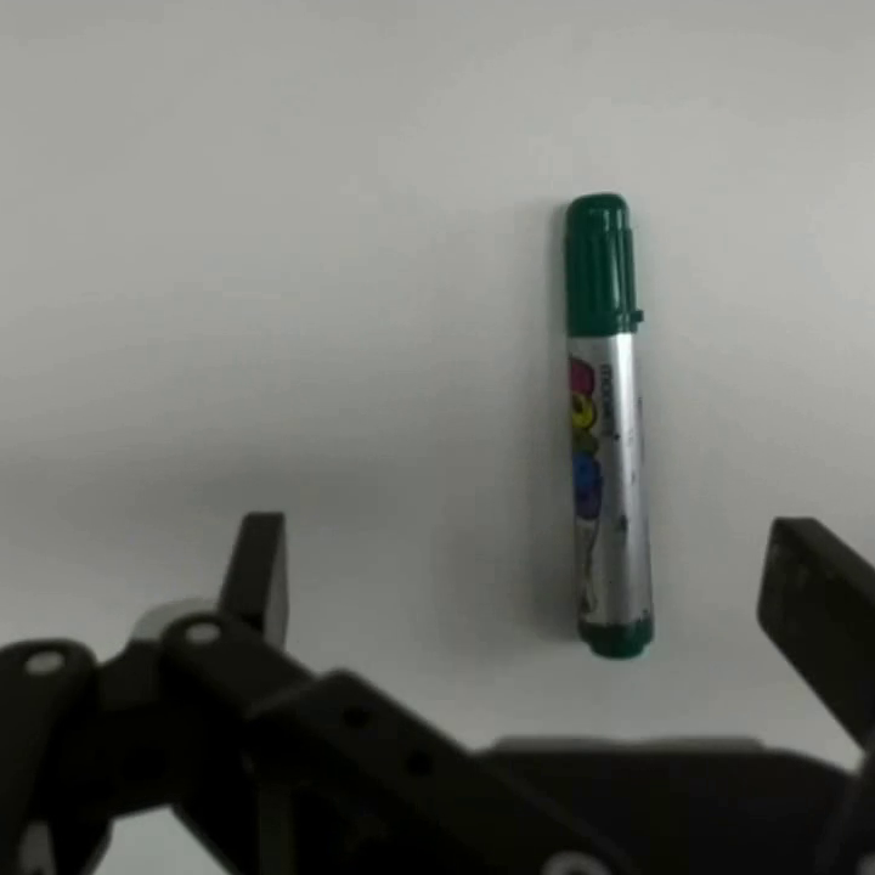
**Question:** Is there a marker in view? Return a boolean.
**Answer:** True

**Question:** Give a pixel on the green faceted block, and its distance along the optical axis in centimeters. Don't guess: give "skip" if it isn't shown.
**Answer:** skip

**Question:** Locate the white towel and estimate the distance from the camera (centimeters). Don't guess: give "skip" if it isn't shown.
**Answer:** skip

